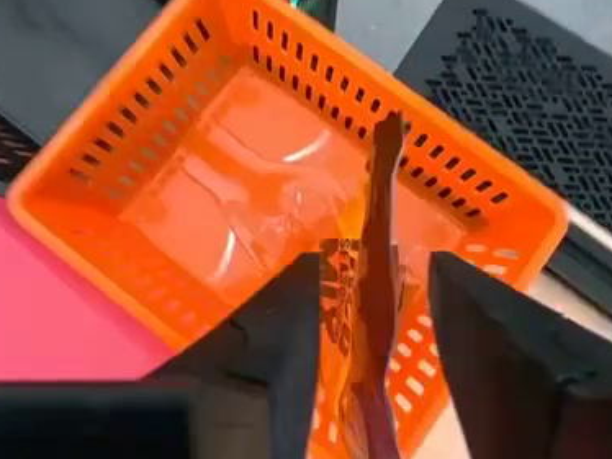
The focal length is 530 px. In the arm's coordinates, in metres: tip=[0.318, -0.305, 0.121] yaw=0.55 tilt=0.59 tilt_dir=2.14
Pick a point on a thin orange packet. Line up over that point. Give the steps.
Thin orange packet: pixel (372, 254)
Spot straight below the gripper: (372, 272)
Gap right in the picture ≈ 0.000 m
Gap up in the picture ≈ 0.004 m
Picture right, in the arm's axes = (cos(yaw), sin(yaw)) = (cos(0.55), sin(0.55)) = (0.853, 0.523)
Picture up, in the arm's axes = (-sin(yaw), cos(yaw)) = (-0.523, 0.853)
Move = gap right * picture right + gap up * picture up = 0.000 * (0.853, 0.523) + 0.004 * (-0.523, 0.853) = (-0.002, 0.003) m
Target = tip + move = (0.318, -0.305) + (-0.002, 0.003) = (0.316, -0.302) m
Length of the move = sqrt((-0.002)^2 + 0.003^2) = 0.004 m
Lined up before moving (within 0.02 m)? 0.004 < 0.02, so yes
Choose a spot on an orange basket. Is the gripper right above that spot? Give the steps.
Orange basket: pixel (285, 219)
Spot straight below the gripper: (372, 272)
Gap right in the picture ≈ -0.027 m
Gap up in the picture ≈ 0.029 m
Picture right, in the arm's axes = (cos(yaw), sin(yaw)) = (cos(0.55), sin(0.55)) = (0.853, 0.523)
Picture up, in the arm's axes = (-sin(yaw), cos(yaw)) = (-0.523, 0.853)
Move = gap right * picture right + gap up * picture up = -0.027 * (0.853, 0.523) + 0.029 * (-0.523, 0.853) = (-0.038, 0.011) m
Target = tip + move = (0.318, -0.305) + (-0.038, 0.011) = (0.280, -0.294) m
Length of the move = sqrt((-0.038)^2 + 0.011^2) = 0.040 m
Lined up (within 0.02 m)? 0.040 >= 0.02, so no
